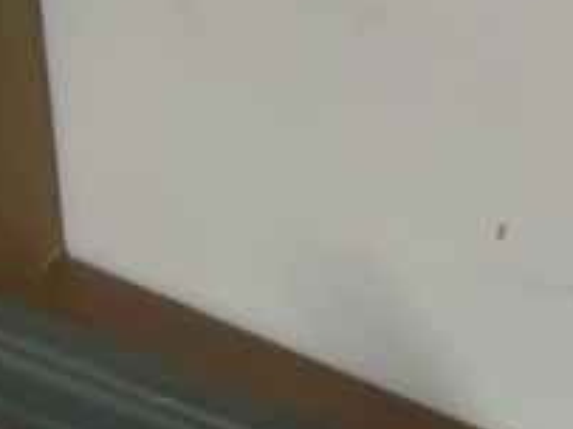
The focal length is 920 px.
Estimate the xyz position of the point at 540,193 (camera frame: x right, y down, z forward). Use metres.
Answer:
(0.152, -0.012, 0.540)

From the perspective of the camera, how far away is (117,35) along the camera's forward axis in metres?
0.633

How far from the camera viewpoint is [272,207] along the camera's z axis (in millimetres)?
648

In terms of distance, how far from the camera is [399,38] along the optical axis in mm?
533

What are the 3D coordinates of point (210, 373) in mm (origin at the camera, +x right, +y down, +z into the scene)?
(-56, 120, 689)

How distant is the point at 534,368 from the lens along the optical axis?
2.004 feet

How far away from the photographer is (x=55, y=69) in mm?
676

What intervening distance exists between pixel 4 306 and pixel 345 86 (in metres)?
0.298

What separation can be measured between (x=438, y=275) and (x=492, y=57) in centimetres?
16.0

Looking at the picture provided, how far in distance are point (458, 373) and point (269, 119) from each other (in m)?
0.223

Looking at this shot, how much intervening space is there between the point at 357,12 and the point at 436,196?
0.124 m

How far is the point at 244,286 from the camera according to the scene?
70.3 centimetres

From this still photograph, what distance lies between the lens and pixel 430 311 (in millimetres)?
628

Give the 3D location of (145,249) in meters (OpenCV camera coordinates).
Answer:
(-0.110, 0.029, 0.734)

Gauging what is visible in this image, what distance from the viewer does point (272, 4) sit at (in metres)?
0.562

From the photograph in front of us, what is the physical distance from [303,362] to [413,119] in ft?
0.771

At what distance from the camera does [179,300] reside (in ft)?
2.450
